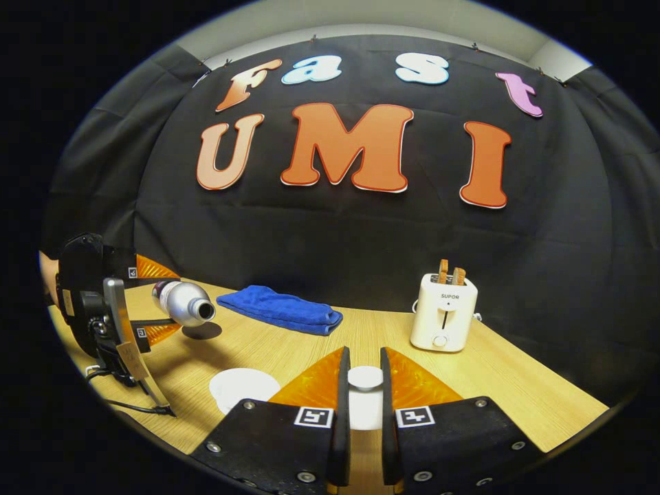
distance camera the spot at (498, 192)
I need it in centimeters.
45.4 centimeters
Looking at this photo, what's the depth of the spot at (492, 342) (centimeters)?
36.2 centimeters
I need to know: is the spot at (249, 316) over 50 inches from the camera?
no
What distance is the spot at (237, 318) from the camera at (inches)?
21.0 inches
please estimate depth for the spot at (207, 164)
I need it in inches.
26.7 inches
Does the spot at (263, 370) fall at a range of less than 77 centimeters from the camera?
yes
